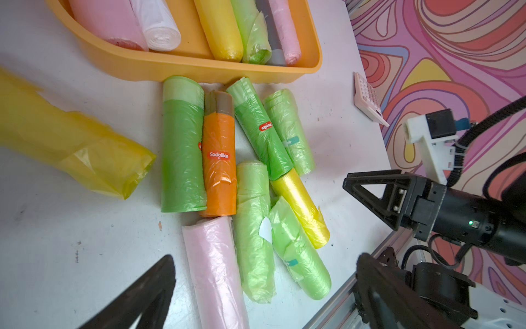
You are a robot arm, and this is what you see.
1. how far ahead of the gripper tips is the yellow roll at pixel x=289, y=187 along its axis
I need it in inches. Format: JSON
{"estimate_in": 6.8}
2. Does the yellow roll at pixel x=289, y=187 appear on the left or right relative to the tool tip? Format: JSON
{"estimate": "right"}
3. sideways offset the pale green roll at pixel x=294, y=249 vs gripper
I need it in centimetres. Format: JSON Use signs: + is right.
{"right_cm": 4.4}
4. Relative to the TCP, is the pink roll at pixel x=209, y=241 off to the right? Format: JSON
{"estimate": false}
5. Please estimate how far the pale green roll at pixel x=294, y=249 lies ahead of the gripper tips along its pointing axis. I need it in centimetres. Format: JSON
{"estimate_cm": 11.6}
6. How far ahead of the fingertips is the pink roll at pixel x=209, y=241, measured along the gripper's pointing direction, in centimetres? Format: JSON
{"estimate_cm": 7.5}
